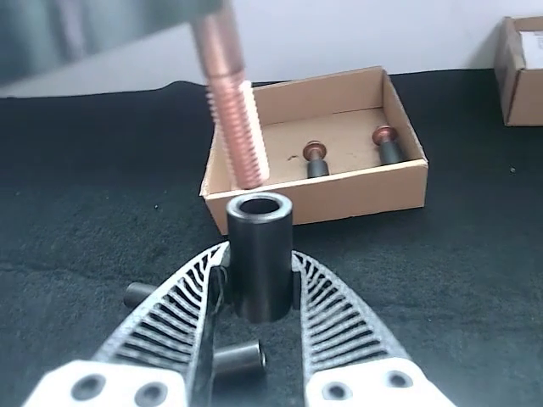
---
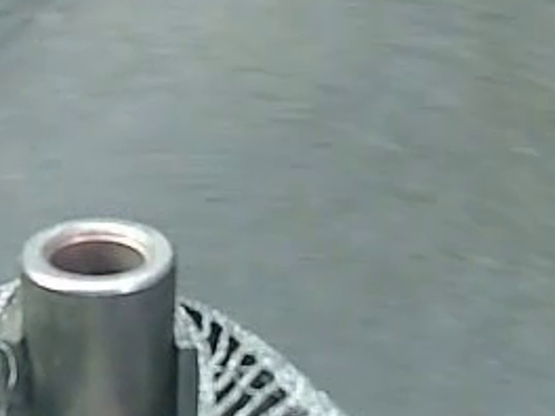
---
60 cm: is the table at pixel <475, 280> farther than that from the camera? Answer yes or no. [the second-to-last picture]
no
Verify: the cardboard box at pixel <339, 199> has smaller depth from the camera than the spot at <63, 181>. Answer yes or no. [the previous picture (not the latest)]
yes
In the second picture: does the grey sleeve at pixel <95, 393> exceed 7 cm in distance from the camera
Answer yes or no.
yes
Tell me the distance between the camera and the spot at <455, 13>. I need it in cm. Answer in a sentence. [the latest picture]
Relative to the camera, the spot at <455, 13> sits at a depth of 23.7 cm.
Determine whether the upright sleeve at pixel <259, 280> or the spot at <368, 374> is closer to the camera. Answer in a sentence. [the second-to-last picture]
Between the upright sleeve at pixel <259, 280> and the spot at <368, 374>, the one closer to the camera is the spot at <368, 374>.
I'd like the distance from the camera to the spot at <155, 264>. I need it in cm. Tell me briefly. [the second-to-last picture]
The depth of the spot at <155, 264> is 30.5 cm.
